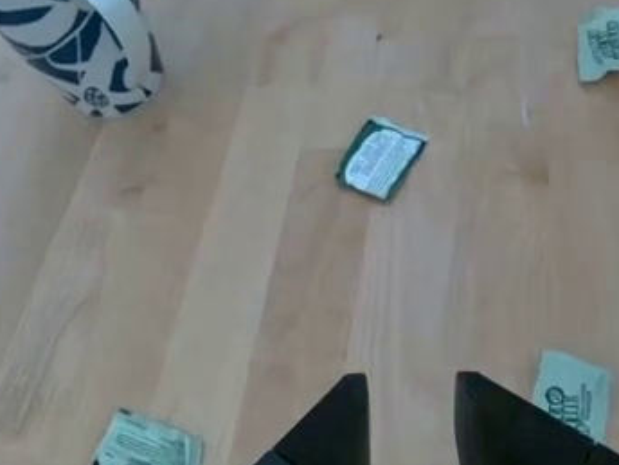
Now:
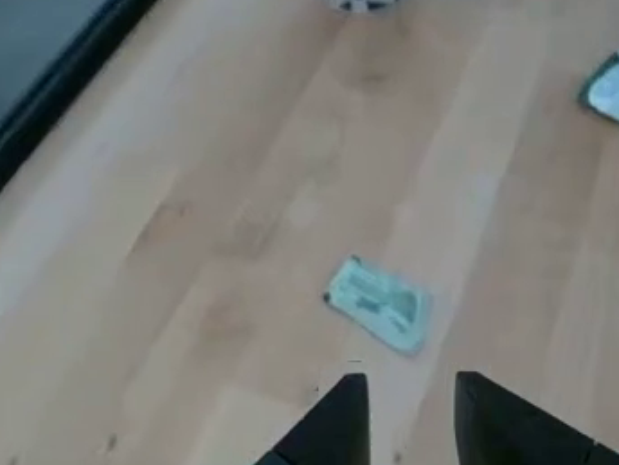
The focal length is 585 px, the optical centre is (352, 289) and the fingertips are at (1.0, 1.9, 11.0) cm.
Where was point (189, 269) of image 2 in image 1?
out of view
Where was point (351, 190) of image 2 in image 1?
[116, 329]
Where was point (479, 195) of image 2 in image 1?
[246, 309]
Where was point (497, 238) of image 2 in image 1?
[267, 357]
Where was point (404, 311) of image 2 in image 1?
out of view
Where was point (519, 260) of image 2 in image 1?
[290, 378]
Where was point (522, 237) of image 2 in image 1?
[292, 349]
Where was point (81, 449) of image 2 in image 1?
out of view
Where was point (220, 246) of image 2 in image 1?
out of view
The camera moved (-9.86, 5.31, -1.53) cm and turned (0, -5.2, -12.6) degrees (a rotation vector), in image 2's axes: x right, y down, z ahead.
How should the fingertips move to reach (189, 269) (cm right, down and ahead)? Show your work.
In image 1: out of view, so can't triangulate
Depth by eye ≈ 32.5 cm
Right of the camera = (x - centre x) × depth / focal length = (189 - 352) × 32.5 / 585 = -9.1 cm
Down from the camera = (y - centre y) × depth / focal length = (269 - 289) × 32.5 / 585 = -1.1 cm
Offset = (right, down, depth) - fingertips = (-9.1, -1.1, 32.5) - (1.0, 1.9, 11.0) = (-10.1, -3.0, 21.5) cm
If I closed now, would that point be between the fingertips? no
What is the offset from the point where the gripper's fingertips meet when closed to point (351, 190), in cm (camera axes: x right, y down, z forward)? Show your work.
In image 1: (116, 329)
Lens distortion: small
Without the rotation = (116, 329) rotated by (0, 5.2, 12.6) degrees = (172, 283)
Disparity in x = 172 - 351 = -179 px
Pixels from centre = 172 - 352 = -180 px
Depth = (focal length × move right - pixels from centre × move ahead) / disparity = (585 × (-9.86) - (-180) × (-1.53)) / (-179) = (-5768.1 - 275.4) / (-179) = -6043.5 / (-179) = 33.8 cm
Right of the camera = (x - centre x) × depth / focal length = (351 - 352) × 33.8 / 585 = -0.1 cm
Down from the camera = (y - centre y) × depth / focal length = (190 - 289) × 33.8 / 585 = -5.7 cm
Offset = (right, down, depth) - fingertips = (-0.1, -5.7, 33.8) - (1.0, 1.9, 11.0) = (-1.1, -7.6, 22.8) cm
If I closed now, would that point be between the fingertips? no
